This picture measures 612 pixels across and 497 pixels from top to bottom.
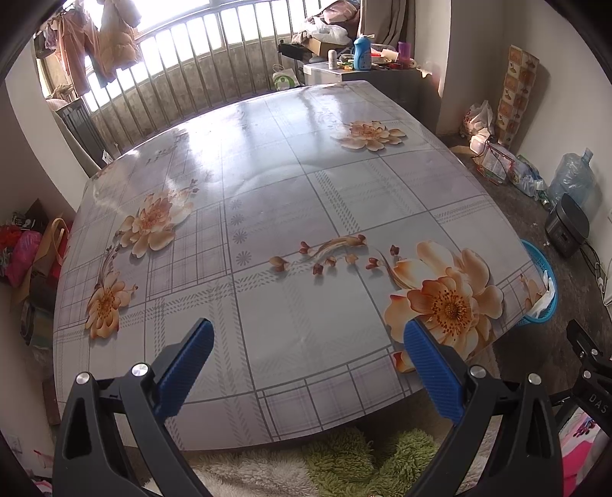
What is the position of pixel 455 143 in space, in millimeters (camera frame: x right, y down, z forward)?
(903, -690, 1091)

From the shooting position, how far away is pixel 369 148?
0.277 metres

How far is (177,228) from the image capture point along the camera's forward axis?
0.768 ft

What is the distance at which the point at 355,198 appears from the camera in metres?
0.228

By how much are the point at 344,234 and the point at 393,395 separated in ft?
0.451

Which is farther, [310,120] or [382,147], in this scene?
[310,120]

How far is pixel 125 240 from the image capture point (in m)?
0.238

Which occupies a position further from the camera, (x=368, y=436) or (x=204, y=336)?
(x=368, y=436)

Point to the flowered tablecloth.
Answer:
[275, 214]

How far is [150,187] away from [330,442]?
1.266 ft

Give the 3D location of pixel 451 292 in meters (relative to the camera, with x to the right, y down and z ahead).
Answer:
(0.116, 0.027, 0.160)

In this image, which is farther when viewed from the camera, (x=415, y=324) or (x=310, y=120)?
(x=310, y=120)

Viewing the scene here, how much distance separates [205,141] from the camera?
345 mm

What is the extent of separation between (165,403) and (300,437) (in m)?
0.106

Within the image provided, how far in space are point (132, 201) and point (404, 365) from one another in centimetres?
39.7

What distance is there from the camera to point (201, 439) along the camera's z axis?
119mm

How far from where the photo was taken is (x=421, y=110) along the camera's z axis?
1118 mm

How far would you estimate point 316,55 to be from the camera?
45.93 inches
